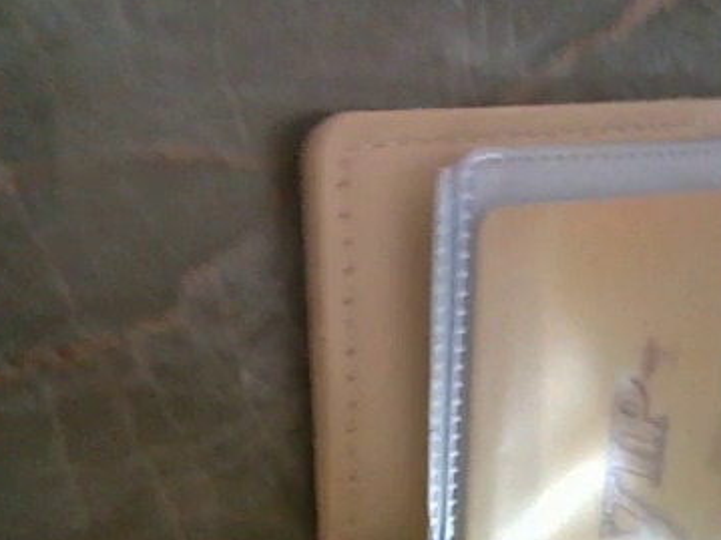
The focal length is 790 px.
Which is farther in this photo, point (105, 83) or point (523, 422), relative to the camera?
point (523, 422)

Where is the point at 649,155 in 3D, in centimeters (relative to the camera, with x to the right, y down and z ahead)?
(3.9, -1.5, 10.6)

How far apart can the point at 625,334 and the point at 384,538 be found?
4.3 cm

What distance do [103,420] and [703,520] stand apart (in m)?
0.095

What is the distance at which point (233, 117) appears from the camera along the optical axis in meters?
0.079

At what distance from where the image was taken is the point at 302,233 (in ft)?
0.279

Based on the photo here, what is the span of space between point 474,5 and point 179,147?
38 mm

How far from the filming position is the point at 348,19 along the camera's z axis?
0.275ft

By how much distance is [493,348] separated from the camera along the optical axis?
3.78 inches

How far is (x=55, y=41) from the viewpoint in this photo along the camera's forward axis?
0.230ft

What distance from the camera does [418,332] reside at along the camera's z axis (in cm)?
9.2

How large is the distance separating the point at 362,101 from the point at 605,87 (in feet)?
0.120

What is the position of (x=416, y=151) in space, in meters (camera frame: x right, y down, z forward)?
(0.006, -0.013, 0.088)

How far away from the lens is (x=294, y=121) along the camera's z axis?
83 millimetres

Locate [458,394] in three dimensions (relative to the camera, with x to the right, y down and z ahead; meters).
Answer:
(0.012, 0.015, 0.095)

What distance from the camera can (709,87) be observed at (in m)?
0.114

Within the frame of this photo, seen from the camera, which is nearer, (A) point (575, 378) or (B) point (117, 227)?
(B) point (117, 227)

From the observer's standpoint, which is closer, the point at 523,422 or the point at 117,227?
the point at 117,227

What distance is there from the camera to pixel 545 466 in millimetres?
103
